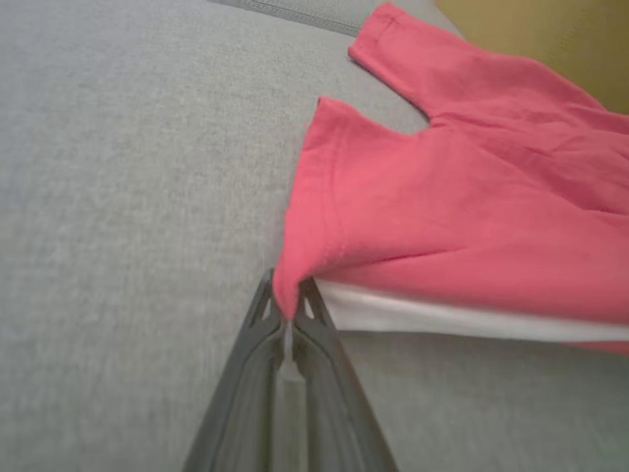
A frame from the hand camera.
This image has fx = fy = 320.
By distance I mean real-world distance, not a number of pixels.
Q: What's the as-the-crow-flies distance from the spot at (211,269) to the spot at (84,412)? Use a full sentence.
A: The direct distance between the spot at (211,269) and the spot at (84,412) works out to 0.056 meters.
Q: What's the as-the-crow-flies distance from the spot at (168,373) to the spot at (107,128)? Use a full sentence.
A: The direct distance between the spot at (168,373) and the spot at (107,128) works out to 0.112 meters.
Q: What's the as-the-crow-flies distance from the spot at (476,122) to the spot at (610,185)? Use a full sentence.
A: The direct distance between the spot at (476,122) and the spot at (610,185) works out to 0.090 meters.
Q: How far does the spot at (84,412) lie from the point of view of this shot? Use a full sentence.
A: The distance from the camera to the spot at (84,412) is 0.079 meters.
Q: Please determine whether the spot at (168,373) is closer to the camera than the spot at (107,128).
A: yep
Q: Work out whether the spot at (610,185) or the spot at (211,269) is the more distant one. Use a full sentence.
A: Between the spot at (610,185) and the spot at (211,269), the one lying at greater depth is the spot at (610,185).
